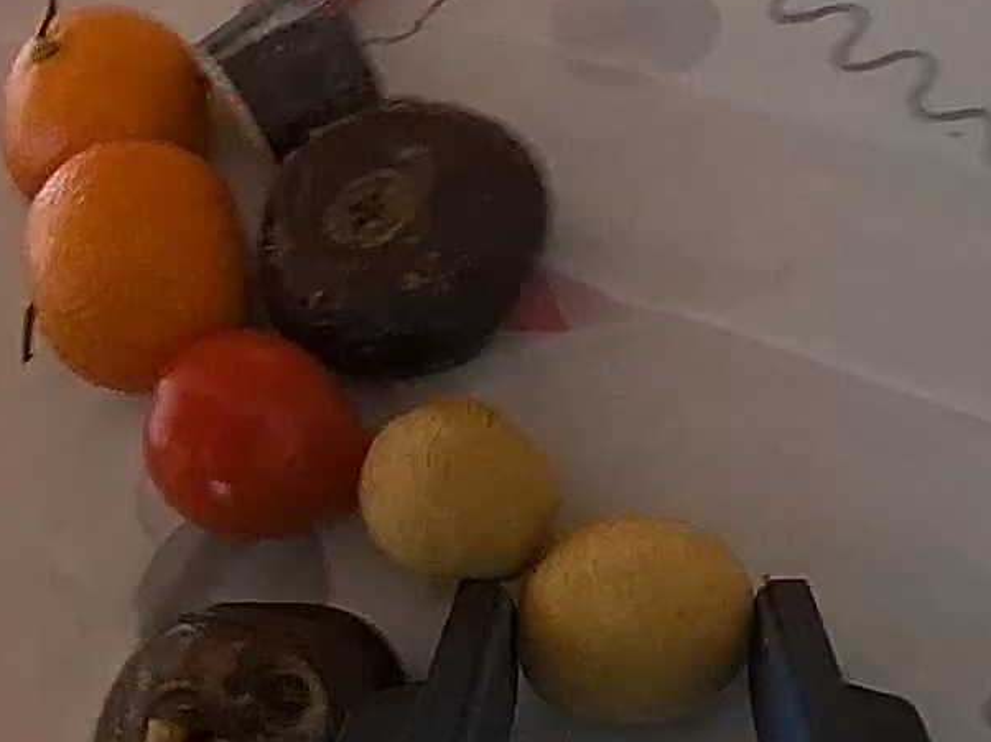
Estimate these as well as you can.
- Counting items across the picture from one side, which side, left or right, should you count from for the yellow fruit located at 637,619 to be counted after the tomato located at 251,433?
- Left
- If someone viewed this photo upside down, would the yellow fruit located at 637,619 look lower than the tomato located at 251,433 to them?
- No
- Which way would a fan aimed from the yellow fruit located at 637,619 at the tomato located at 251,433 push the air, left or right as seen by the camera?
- Left
